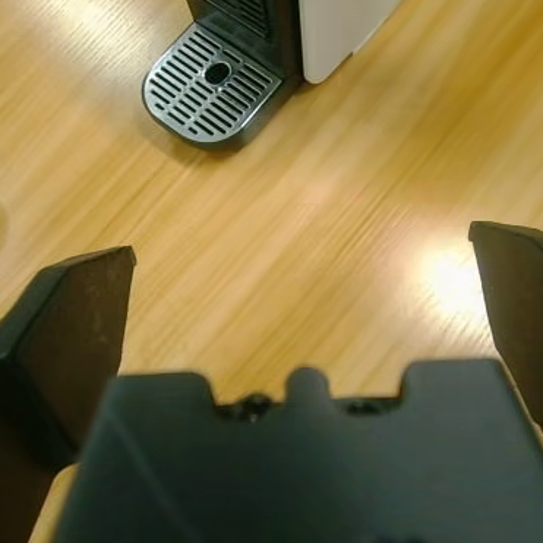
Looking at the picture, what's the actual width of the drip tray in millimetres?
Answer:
86 mm
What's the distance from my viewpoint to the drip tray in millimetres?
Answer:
301 mm
